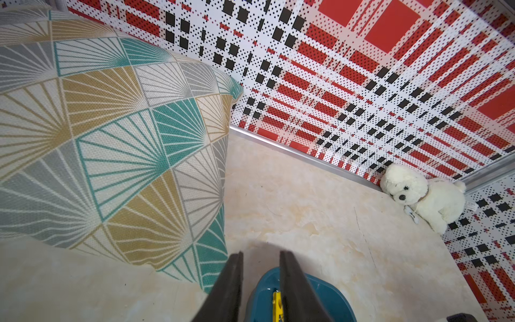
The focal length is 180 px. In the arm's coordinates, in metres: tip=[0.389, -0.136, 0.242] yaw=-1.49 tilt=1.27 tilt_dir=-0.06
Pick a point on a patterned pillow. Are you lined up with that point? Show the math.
Patterned pillow: pixel (115, 110)
Where the gripper would land, going straight down: (192, 314)
Gap right in the image ≈ -0.138 m
Gap up in the image ≈ 0.138 m
Image right, in the arm's axes = (cos(yaw), sin(yaw)) = (cos(-1.49), sin(-1.49)) = (0.081, -0.997)
Image up, in the arm's axes = (-sin(yaw), cos(yaw)) = (0.997, 0.081)
Move = gap right · image right + gap up · image up = -0.138 · (0.081, -0.997) + 0.138 · (0.997, 0.081) = (0.126, 0.149) m
Goal = tip + move = (0.389, -0.136) + (0.126, 0.149) = (0.515, 0.013) m
Distance to move = √(0.126² + 0.149²) = 0.195 m
Lined up (within 0.02 m)? 0.195 ≥ 0.02, so no
